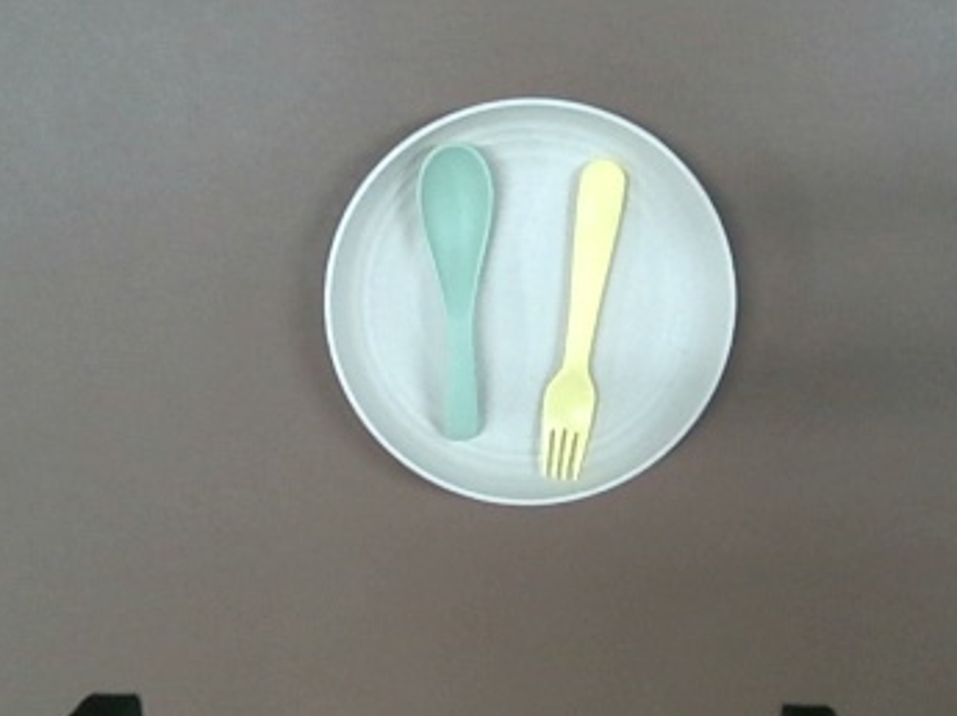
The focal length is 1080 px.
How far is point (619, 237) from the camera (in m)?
0.538
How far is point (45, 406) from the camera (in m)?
0.541
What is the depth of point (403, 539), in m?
0.568
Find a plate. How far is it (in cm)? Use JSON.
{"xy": [678, 312], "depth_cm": 54.7}
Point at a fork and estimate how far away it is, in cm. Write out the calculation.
Pixel: (581, 317)
Edge pixels: (558, 479), (603, 158)
Size in the image = sqrt((603 - 558)^2 + (479 - 158)^2) = 324 px
Real size ≈ 16.4 cm
Distance = focal length * real size / size in the image = 1080 * 16.4 / 324 = 54.7 cm
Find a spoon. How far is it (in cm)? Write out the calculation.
Pixel: (461, 278)
Edge pixels: (456, 145), (456, 439)
Size in the image = 439 - 145 = 294 px
Real size ≈ 14.8 cm
Distance = focal length * real size / size in the image = 1080 * 14.8 / 294 = 54.4 cm
